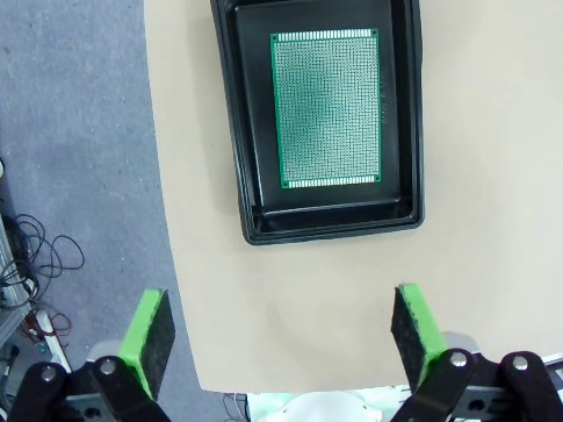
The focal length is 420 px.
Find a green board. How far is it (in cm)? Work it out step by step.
Position in the image: (327, 108)
Edge pixels: (323, 31), (334, 185)
Span in pixels = √((334 - 323)² + (185 - 31)²) = 154 px
Physical span ≈ 11.9 cm
Depth = focal length · physical span / span in pixels = 420 · 11.9 / 154 = 32.5 cm
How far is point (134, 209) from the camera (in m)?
1.30
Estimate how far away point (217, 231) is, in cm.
34.8
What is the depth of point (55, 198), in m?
1.30
